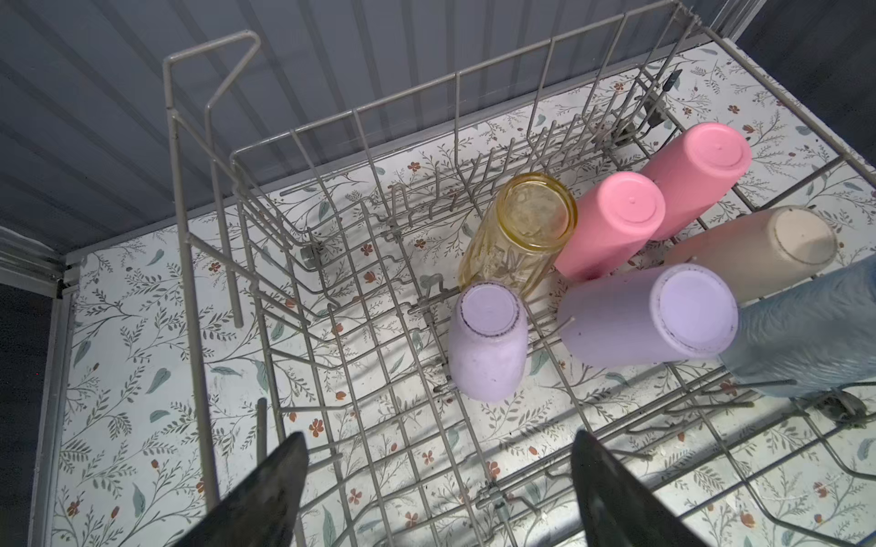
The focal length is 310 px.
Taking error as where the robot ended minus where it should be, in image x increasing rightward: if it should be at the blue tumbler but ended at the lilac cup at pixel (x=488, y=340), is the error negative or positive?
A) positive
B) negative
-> B
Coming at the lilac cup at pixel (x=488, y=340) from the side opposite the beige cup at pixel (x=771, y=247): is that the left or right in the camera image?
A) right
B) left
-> B
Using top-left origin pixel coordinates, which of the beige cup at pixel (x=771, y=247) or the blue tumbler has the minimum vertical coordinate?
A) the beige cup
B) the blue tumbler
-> A
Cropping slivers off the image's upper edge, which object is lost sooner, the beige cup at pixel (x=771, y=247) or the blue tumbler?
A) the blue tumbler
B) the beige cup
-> B
